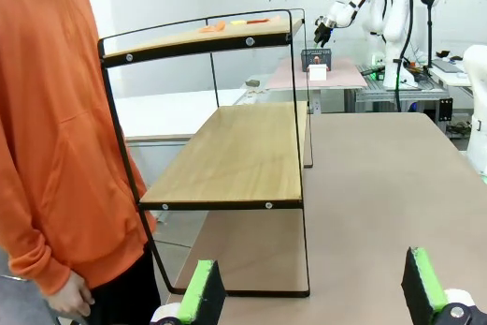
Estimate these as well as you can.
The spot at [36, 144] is 22.1 cm above the tabletop.
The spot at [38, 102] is 28.4 cm above the tabletop.
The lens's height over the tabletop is 35.9 cm.
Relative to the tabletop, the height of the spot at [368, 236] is 0.0 cm.
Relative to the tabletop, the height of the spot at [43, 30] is 39.5 cm.
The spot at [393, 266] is 0.0 cm above the tabletop.
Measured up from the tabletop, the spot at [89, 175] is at 13.5 cm.
